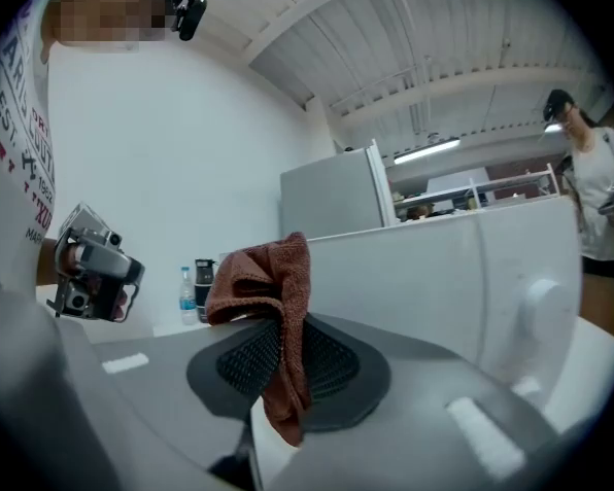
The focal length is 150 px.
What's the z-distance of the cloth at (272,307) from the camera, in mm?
Along the camera's viewing axis, the cloth at (272,307) is 95 millimetres out.
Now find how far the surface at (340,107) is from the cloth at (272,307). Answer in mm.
Measured in 3D, the distance from the cloth at (272,307) to the surface at (340,107) is 2525 millimetres.
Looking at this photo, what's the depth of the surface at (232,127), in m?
The distance between the lens and the surface at (232,127) is 0.743 metres.
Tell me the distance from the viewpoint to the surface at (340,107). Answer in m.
The surface at (340,107) appears at a camera distance of 1.668 metres.
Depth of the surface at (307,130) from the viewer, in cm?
The surface at (307,130) appears at a camera distance of 148.7 centimetres.
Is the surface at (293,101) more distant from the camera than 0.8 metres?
Yes
